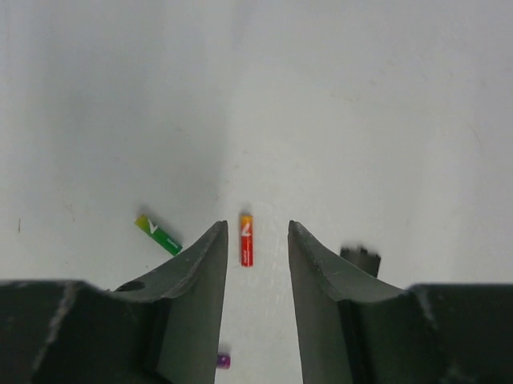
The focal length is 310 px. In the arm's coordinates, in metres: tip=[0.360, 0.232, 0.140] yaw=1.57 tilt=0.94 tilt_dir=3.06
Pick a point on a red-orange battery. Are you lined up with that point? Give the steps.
Red-orange battery: at (246, 219)
Where the gripper would land, going straight down: (243, 220)
Error right in the picture ≈ 0.003 m
Error up in the picture ≈ 0.001 m
Picture right, in the arm's axes = (cos(yaw), sin(yaw)) = (cos(1.57), sin(1.57)) = (0.001, 1.000)
Picture up, in the arm's axes = (-sin(yaw), cos(yaw)) = (-1.000, 0.001)
Move = error right · picture right + error up · picture up = 0.003 · (0.001, 1.000) + 0.001 · (-1.000, 0.001) = (-0.001, 0.003) m
Goal = tip + move = (0.360, 0.232) + (-0.001, 0.003) = (0.359, 0.235) m
Distance to move = √((-0.001)² + 0.003²) = 0.003 m
Lined up (within 0.02 m)? 0.003 < 0.02, so yes
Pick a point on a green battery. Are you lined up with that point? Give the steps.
Green battery: at (152, 230)
Where the gripper would land, going straight down: (243, 220)
Error right in the picture ≈ -0.073 m
Error up in the picture ≈ -0.007 m
Picture right, in the arm's axes = (cos(yaw), sin(yaw)) = (cos(1.57), sin(1.57)) = (0.001, 1.000)
Picture up, in the arm's axes = (-sin(yaw), cos(yaw)) = (-1.000, 0.001)
Move = error right · picture right + error up · picture up = -0.073 · (0.001, 1.000) + (-0.007) · (-1.000, 0.001) = (0.007, -0.073) m
Goal = tip + move = (0.360, 0.232) + (0.007, -0.073) = (0.367, 0.159) m
Distance to move = √(0.007² + (-0.073)²) = 0.073 m
Lined up (within 0.02 m)? 0.073 ≥ 0.02, so no
